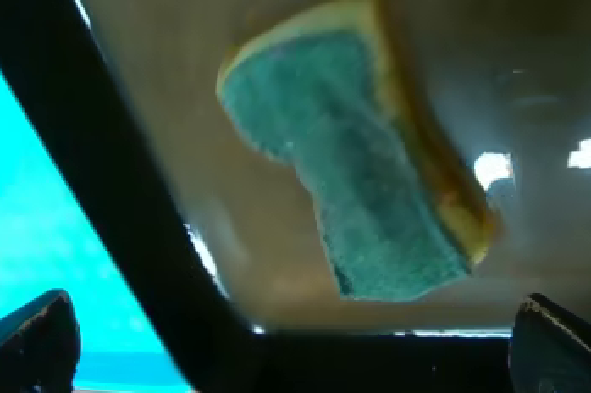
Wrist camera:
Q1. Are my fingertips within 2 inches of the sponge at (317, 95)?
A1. No.

